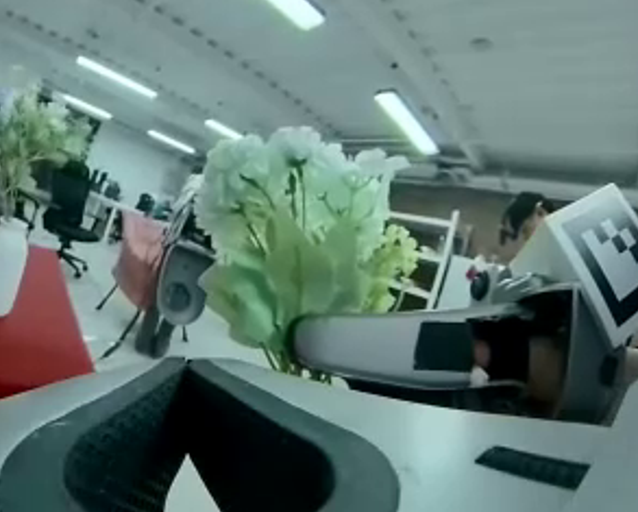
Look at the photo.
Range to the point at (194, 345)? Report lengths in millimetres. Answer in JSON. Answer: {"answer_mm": 2538}
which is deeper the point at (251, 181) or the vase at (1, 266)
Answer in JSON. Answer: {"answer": "vase at (1, 266)"}
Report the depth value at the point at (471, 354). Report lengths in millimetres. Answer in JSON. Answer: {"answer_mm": 139}
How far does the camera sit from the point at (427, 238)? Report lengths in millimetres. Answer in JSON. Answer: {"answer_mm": 4462}
